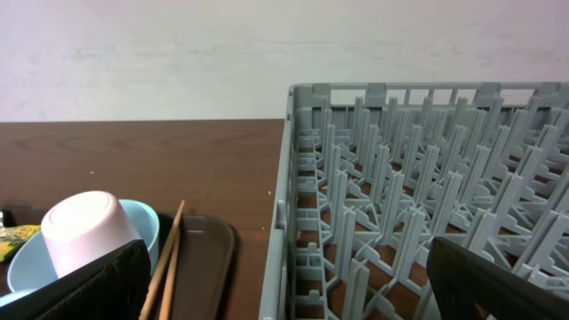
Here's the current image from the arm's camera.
<question>Gripper yanks the yellow-green packet near column 16, row 235 sideways, camera view: which way does it go, right or left?</question>
<answer>right</answer>
<question>To centre the cup by extending the frame, which side should I extend, right or left?</question>
<answer>left</answer>
<question>Sweeping right in the camera image, does the gripper travel away from or toward the cup?</question>
<answer>away from</answer>
